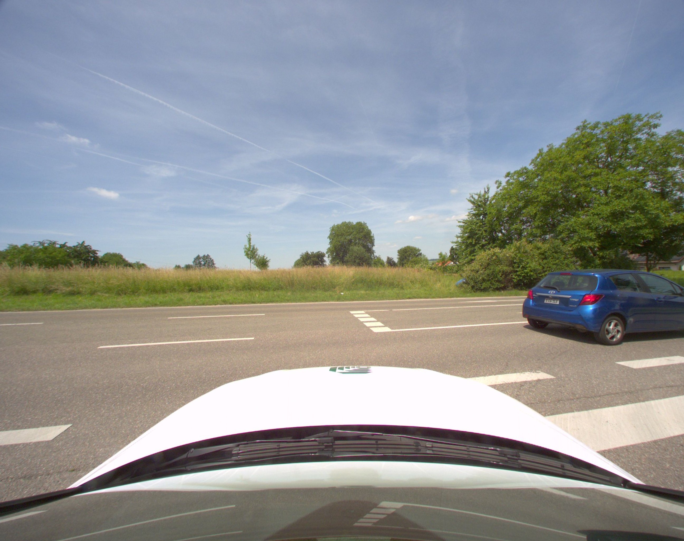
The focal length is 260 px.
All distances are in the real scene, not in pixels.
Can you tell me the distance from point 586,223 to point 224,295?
22882 mm

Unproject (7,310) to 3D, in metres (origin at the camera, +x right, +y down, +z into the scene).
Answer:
(-13.08, 1.57, 9.86)

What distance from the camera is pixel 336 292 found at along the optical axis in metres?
14.1

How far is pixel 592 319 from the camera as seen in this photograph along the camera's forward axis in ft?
16.6

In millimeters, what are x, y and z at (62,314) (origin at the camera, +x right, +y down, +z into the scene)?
(-10024, 1578, 9030)

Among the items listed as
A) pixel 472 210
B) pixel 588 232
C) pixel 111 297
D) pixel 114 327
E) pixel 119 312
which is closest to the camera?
pixel 114 327

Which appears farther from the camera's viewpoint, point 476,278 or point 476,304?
point 476,278

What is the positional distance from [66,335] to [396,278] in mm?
13992

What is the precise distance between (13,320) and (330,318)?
381 inches

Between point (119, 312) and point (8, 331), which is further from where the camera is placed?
point (119, 312)

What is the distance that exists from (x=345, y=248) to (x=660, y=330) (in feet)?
227

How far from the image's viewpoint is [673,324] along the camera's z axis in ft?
17.9

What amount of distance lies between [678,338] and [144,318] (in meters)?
13.6

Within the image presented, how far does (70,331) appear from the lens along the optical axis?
6326 millimetres

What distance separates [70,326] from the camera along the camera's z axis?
22.2 feet

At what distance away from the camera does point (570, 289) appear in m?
5.25

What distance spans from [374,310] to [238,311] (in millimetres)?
4843

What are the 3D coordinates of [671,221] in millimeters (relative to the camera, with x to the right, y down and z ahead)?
(18429, -2657, 14504)

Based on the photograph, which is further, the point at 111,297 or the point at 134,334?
the point at 111,297

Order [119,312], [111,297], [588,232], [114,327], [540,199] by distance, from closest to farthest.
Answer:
[114,327], [119,312], [111,297], [588,232], [540,199]

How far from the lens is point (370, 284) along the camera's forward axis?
1511cm

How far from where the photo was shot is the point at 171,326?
6.87 meters

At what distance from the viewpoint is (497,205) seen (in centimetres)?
2049
